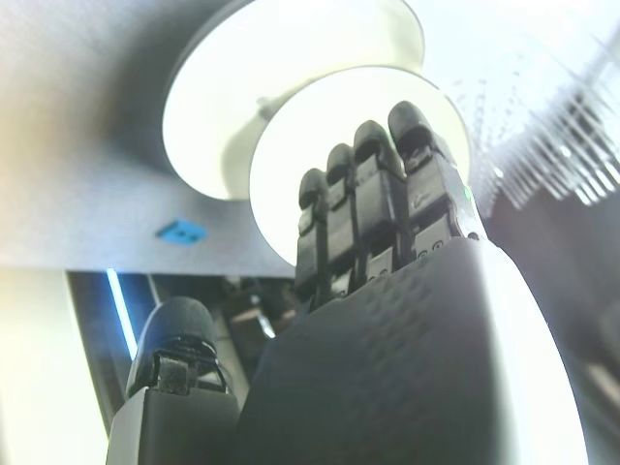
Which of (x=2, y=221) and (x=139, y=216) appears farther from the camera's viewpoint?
(x=139, y=216)

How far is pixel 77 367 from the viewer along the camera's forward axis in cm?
45.5

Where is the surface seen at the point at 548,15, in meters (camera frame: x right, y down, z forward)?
(0.214, -0.229, 0.306)

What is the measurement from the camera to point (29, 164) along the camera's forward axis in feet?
0.598

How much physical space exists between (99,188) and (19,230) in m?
0.064

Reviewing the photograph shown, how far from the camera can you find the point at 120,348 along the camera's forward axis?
1.673 feet

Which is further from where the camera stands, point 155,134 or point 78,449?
point 78,449

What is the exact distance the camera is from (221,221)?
348 mm

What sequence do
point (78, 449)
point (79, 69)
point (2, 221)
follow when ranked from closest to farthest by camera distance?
1. point (79, 69)
2. point (2, 221)
3. point (78, 449)

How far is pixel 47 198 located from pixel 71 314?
38.0 cm

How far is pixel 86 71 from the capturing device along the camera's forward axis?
15.5cm

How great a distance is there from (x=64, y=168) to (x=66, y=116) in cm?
4.2

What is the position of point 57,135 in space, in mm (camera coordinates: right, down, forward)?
(-154, -63, 176)

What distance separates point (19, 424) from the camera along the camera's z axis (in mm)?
394

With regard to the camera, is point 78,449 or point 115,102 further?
point 78,449

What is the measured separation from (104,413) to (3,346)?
16.5 cm

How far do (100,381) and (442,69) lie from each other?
0.595 m

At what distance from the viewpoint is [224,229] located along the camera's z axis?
366 millimetres

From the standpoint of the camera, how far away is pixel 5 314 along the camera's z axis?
444 millimetres

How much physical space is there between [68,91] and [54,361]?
0.455 metres

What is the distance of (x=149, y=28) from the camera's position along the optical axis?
0.499 ft

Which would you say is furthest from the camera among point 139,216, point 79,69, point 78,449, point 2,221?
point 78,449

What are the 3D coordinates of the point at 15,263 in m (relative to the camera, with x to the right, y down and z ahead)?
(-0.252, 0.013, 0.248)
